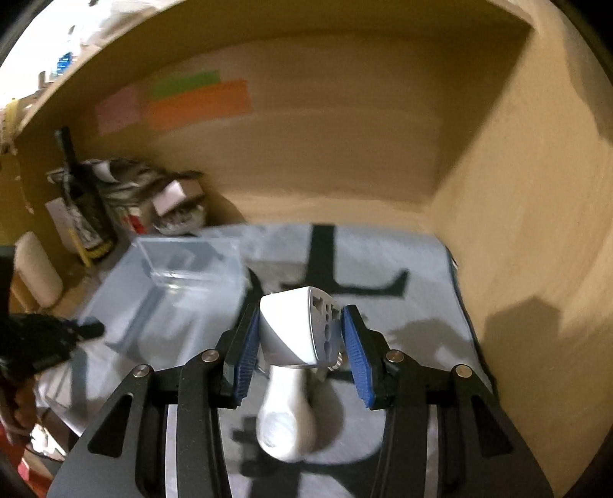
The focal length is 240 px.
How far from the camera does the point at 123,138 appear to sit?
1.167 feet

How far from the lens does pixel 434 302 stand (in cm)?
26.6

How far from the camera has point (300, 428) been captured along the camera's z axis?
5.68 inches

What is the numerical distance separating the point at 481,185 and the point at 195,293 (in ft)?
1.283

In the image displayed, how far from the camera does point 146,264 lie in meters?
0.340

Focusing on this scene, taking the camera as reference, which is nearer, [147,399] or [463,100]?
[147,399]

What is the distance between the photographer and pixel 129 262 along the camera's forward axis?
0.345 m

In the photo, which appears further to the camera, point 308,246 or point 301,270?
point 308,246

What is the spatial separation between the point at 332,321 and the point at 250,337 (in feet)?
0.139

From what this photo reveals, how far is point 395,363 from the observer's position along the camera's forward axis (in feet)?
0.227

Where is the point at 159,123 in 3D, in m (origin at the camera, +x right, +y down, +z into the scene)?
(-0.266, -0.247, 0.341)

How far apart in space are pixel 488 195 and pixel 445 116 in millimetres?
169

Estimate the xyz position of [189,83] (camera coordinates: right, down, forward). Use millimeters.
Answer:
(-190, -291, 293)

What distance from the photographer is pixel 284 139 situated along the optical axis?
1.157 ft

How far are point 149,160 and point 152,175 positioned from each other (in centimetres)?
6.2

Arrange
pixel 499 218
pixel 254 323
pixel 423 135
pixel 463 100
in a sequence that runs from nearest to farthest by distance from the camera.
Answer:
pixel 254 323 < pixel 499 218 < pixel 463 100 < pixel 423 135

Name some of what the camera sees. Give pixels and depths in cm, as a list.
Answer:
- white travel plug adapter (299, 326): 10.0 cm

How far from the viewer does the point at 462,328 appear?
0.229 metres
